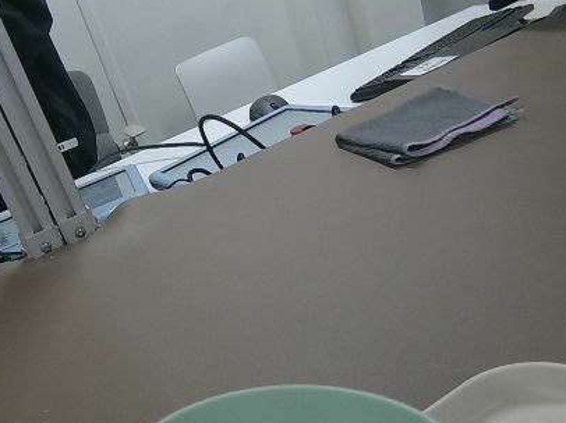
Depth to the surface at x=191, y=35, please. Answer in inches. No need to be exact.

Roughly 105in

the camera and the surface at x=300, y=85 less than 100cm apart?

Nope

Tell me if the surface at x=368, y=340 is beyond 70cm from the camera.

Nope

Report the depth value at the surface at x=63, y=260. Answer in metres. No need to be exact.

Roughly 0.56m

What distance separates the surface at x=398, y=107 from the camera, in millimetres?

Roughly 637mm

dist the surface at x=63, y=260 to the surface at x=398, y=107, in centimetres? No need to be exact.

Roughly 34cm

